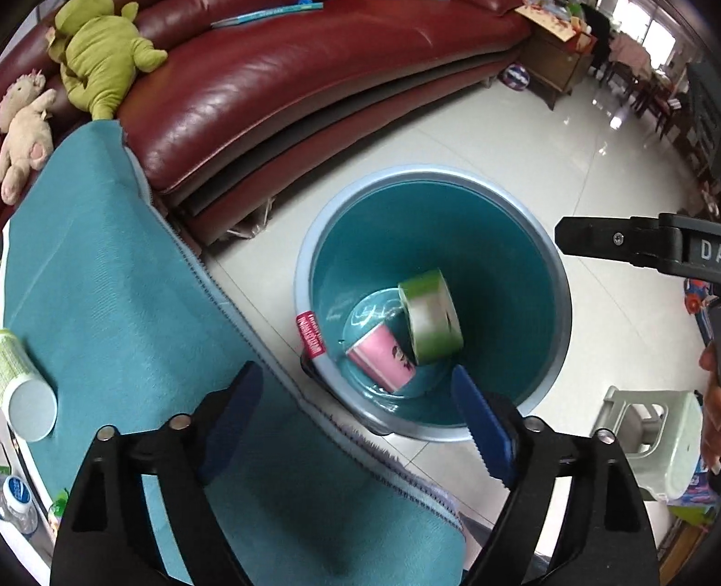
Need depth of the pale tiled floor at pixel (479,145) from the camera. 0.875 metres
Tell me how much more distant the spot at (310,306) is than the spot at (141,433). 0.131 metres
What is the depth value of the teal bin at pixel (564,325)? 0.193 metres
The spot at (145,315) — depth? 0.118 metres
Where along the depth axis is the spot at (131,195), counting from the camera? 0.163 metres
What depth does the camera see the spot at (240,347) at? 0.148 metres
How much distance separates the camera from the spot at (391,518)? 0.115 metres
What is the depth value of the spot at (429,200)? 0.270 metres
